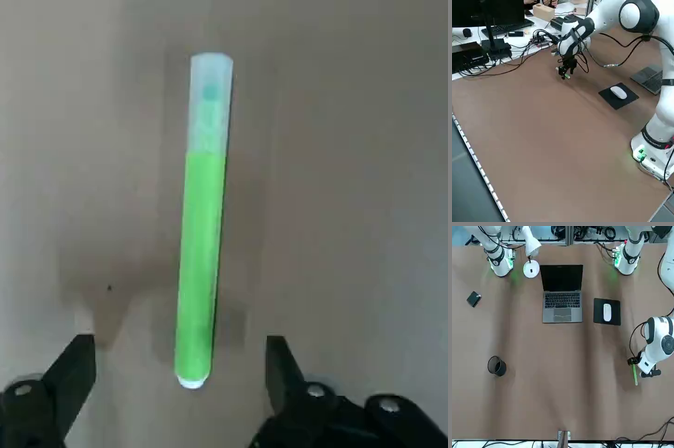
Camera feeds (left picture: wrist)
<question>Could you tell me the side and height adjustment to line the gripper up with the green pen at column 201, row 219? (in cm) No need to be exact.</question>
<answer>1 cm to the right; 6 cm up.</answer>
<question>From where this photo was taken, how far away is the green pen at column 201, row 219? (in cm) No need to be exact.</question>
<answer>14 cm.</answer>
